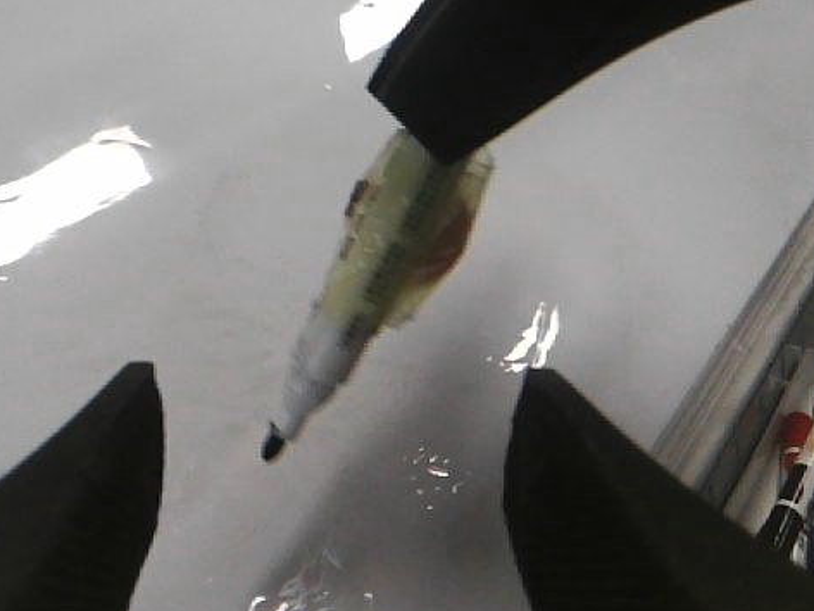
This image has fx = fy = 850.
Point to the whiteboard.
(45,11)
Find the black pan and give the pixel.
I can't answer that: there isn't a black pan in the photo.
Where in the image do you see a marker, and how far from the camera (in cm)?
(388,259), 18.5 cm
